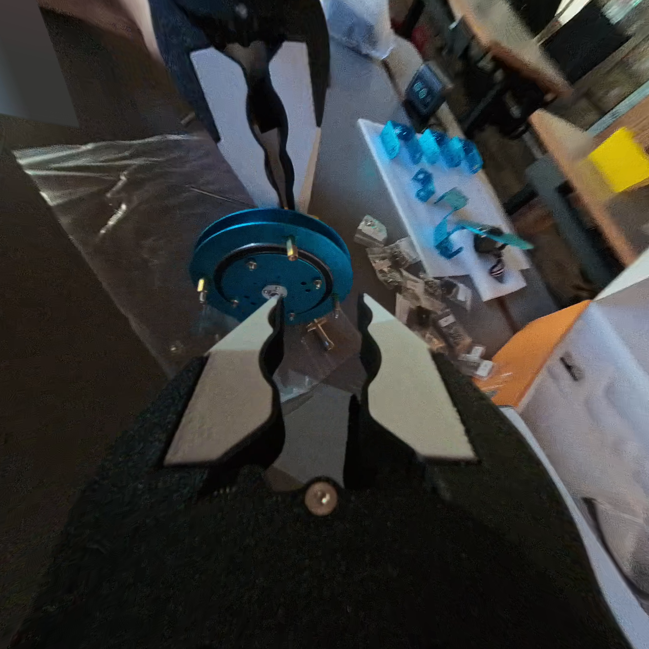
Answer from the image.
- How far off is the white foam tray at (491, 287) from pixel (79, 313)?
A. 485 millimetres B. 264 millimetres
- A
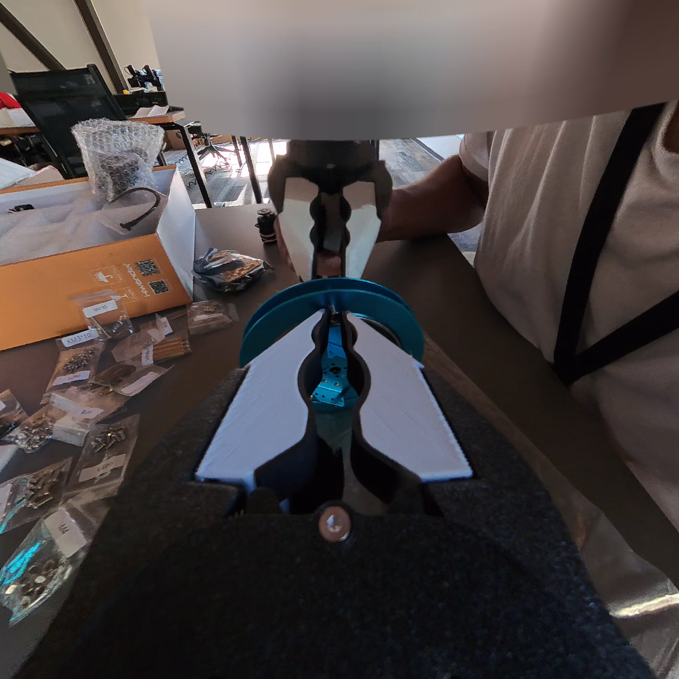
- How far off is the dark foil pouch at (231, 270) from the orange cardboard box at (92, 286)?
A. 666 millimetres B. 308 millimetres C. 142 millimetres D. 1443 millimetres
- C
